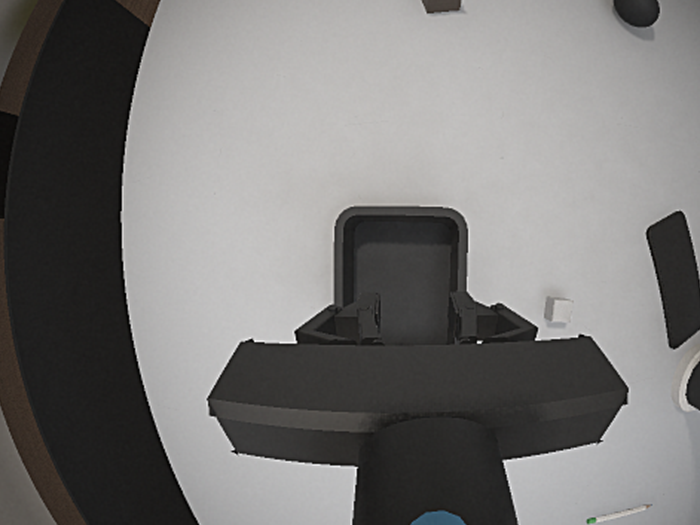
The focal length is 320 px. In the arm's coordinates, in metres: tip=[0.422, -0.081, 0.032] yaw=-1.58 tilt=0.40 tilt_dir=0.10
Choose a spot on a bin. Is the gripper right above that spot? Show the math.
Bin: pixel (403, 266)
Where the gripper would land: (413, 285)
Gap right in the picture ~ -0.009 m
Gap up in the picture ~ 0.017 m
Picture right, in the arm's axes = (cos(yaw), sin(yaw)) = (cos(-1.58), sin(-1.58)) = (-0.009, -1.000)
Picture up, in the arm's axes = (-sin(yaw), cos(yaw)) = (1.000, -0.009)
Move = gap right * picture right + gap up * picture up = -0.009 * (-0.009, -1.000) + 0.017 * (1.000, -0.009) = (0.017, 0.009) m
New position = tip + move = (0.422, -0.081) + (0.017, 0.009) = (0.439, -0.072) m
Distance to move = sqrt(0.017**2 + 0.009**2) = 0.019 m
Lined up (within 0.02 m)? 0.019 < 0.02, so yes
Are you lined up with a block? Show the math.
Block: pixel (558, 310)
Where the gripper would land: (413, 285)
Gap right in the picture ~ 0.132 m
Gap up in the picture ~ -0.022 m
Picture right, in the arm's axes = (cos(yaw), sin(yaw)) = (cos(-1.58), sin(-1.58)) = (-0.009, -1.000)
Picture up, in the arm's axes = (-sin(yaw), cos(yaw)) = (1.000, -0.009)
Move = gap right * picture right + gap up * picture up = 0.132 * (-0.009, -1.000) + (-0.022) * (1.000, -0.009) = (-0.023, -0.132) m
New position = tip + move = (0.422, -0.081) + (-0.023, -0.132) = (0.399, -0.213) m
Distance to move = sqrt((-0.023)**2 + (-0.132)**2) = 0.134 m
Lined up (within 0.02 m)? 0.134 >= 0.02, so no
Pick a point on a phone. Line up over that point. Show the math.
Phone: pixel (676, 277)
Where the gripper would land: (413, 285)
Gap right in the picture ~ 0.308 m
Gap up in the picture ~ 0.006 m
Picture right, in the arm's axes = (cos(yaw), sin(yaw)) = (cos(-1.58), sin(-1.58)) = (-0.009, -1.000)
Picture up, in the arm's axes = (-sin(yaw), cos(yaw)) = (1.000, -0.009)
Move = gap right * picture right + gap up * picture up = 0.308 * (-0.009, -1.000) + 0.006 * (1.000, -0.009) = (0.003, -0.308) m
New position = tip + move = (0.422, -0.081) + (0.003, -0.308) = (0.425, -0.389) m
Distance to move = sqrt(0.003**2 + (-0.308)**2) = 0.308 m
Lined up to begin with (within 0.02 m)? 0.308 >= 0.02, so no
